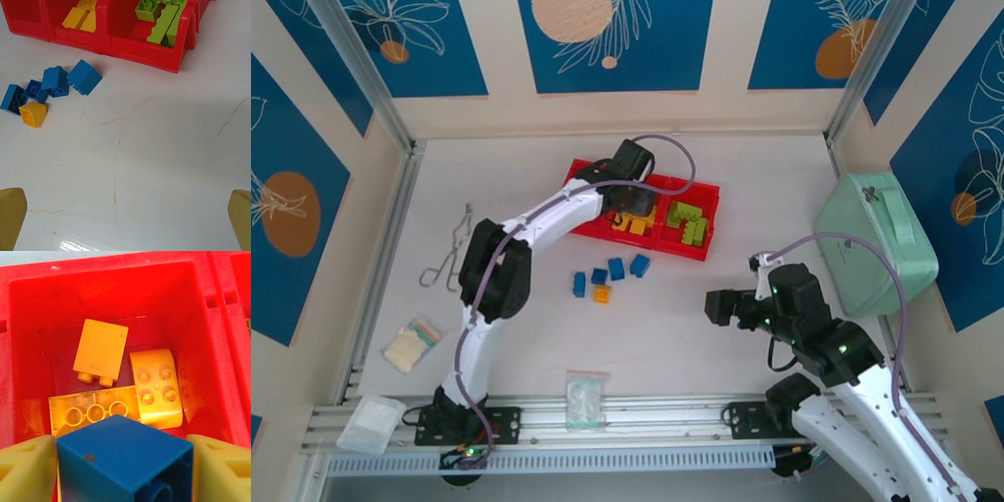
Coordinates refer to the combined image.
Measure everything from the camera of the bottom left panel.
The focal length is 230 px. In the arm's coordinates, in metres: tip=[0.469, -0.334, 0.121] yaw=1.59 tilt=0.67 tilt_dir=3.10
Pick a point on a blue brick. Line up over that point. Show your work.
Blue brick: pixel (122, 453)
Where the gripper would land: (120, 447)
Gap right in the image ≈ -0.001 m
Gap up in the image ≈ 0.001 m
Image right, in the arm's axes = (cos(yaw), sin(yaw)) = (cos(1.59), sin(1.59)) = (-0.019, 1.000)
Image up, in the arm's axes = (-sin(yaw), cos(yaw)) = (-1.000, -0.019)
Move = gap right × image right + gap up × image up = -0.001 × (-0.019, 1.000) + 0.001 × (-1.000, -0.019) = (-0.001, -0.001) m
Goal = tip + move = (0.469, -0.334) + (-0.001, -0.001) = (0.468, -0.335) m
Distance to move = √((-0.001)² + (-0.001)²) = 0.001 m
Lined up before moving (within 0.02 m)? 0.001 < 0.02, so yes
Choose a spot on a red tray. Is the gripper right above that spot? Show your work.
Red tray: pixel (105, 266)
Where the gripper would land: (120, 447)
Gap right in the image ≈ -0.006 m
Gap up in the image ≈ 0.091 m
Image right, in the arm's axes = (cos(yaw), sin(yaw)) = (cos(1.59), sin(1.59)) = (-0.019, 1.000)
Image up, in the arm's axes = (-sin(yaw), cos(yaw)) = (-1.000, -0.019)
Move = gap right × image right + gap up × image up = -0.006 × (-0.019, 1.000) + 0.091 × (-1.000, -0.019) = (-0.091, -0.008) m
Goal = tip + move = (0.469, -0.334) + (-0.091, -0.008) = (0.378, -0.342) m
Distance to move = √((-0.091)² + (-0.008)²) = 0.091 m
Lined up (within 0.02 m)? 0.091 ≥ 0.02, so no
